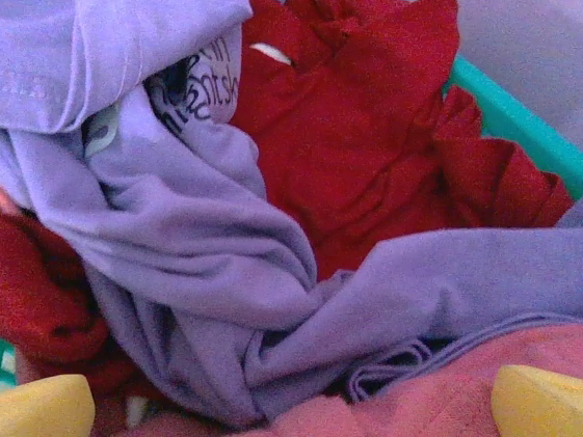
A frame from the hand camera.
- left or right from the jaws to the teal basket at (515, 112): Right.
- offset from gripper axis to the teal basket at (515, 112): Right: 11.8 cm, up: 4.1 cm.
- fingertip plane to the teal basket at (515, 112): 14.6 cm.
